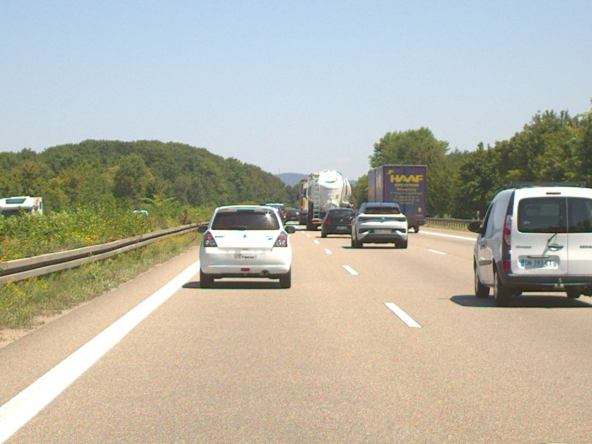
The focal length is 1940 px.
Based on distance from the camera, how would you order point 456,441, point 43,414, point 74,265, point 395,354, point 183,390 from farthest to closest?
1. point 74,265
2. point 395,354
3. point 183,390
4. point 43,414
5. point 456,441

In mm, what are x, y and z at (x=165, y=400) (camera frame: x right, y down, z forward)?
(-1016, 1376, 15018)

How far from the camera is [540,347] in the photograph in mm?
20667

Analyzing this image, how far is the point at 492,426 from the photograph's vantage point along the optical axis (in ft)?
44.4

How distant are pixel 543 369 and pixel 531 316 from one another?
8.48m

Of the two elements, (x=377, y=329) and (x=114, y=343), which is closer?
(x=114, y=343)

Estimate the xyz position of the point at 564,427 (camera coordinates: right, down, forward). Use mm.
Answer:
(1854, 1413, 13395)

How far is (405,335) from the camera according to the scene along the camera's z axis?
2266 cm

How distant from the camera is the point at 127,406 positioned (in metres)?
14.6

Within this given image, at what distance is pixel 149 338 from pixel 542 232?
25.9 ft

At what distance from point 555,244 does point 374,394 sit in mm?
12333

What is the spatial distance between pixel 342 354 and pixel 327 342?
73.0 inches

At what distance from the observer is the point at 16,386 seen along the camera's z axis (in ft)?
52.6

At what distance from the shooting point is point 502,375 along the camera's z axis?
17.5 m

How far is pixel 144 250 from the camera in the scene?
45.7 m

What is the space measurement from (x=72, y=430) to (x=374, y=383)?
421 centimetres

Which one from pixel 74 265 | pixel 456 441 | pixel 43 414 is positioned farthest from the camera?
pixel 74 265

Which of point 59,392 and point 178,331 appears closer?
point 59,392

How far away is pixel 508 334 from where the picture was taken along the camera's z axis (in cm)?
2316

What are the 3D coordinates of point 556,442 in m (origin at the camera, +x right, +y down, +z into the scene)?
(1.70, 1.42, 12.61)

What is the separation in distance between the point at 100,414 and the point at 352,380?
350 centimetres

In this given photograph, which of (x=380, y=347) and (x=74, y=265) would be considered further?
(x=74, y=265)

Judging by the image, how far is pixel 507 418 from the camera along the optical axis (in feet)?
45.9
